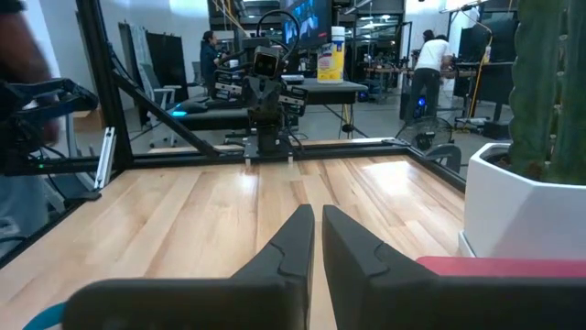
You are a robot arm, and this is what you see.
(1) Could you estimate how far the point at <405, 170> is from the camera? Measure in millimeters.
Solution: 680
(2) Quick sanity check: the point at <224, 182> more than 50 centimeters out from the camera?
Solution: yes
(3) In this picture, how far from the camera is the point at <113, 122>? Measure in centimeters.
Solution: 70.2
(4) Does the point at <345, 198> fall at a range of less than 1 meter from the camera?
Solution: yes
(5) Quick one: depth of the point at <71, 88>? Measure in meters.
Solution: 0.801
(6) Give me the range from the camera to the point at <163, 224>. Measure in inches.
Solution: 19.2
